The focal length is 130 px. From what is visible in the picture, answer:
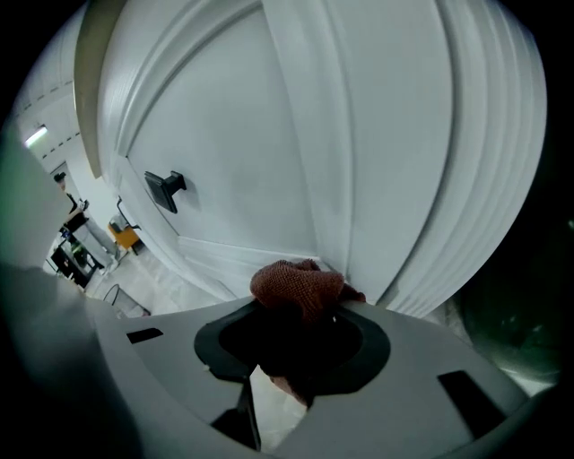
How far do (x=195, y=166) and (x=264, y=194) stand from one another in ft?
0.174

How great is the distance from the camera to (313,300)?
0.079m

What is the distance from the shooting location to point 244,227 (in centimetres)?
9.7

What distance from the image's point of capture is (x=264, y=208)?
80mm

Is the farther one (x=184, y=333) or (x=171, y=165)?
(x=171, y=165)

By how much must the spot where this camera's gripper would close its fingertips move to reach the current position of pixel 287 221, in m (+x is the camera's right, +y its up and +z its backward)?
(0.005, 0.057, 0.025)

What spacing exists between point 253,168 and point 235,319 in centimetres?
8.2

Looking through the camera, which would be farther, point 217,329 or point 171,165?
point 171,165

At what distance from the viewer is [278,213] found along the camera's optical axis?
79mm

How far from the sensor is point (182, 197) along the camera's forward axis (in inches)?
3.92

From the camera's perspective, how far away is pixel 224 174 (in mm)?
72

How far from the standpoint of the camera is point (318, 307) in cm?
7.9

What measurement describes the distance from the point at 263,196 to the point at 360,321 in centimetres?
8.9

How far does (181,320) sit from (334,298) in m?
0.092

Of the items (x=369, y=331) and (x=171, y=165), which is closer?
(x=369, y=331)

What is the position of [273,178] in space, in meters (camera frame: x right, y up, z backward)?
(-0.008, 0.025, -0.066)

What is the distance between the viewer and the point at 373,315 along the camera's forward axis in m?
0.065

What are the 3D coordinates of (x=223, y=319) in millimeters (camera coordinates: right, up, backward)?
(-37, -51, -63)

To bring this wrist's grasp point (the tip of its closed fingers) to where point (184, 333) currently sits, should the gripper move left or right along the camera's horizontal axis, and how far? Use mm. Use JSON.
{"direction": "left", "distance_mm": 46}

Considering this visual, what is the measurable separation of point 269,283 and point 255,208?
49 mm

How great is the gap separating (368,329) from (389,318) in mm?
19

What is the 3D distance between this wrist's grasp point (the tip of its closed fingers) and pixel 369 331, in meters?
0.071

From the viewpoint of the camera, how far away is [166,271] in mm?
855

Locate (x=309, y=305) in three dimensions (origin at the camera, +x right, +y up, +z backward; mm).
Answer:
(12, -48, -78)
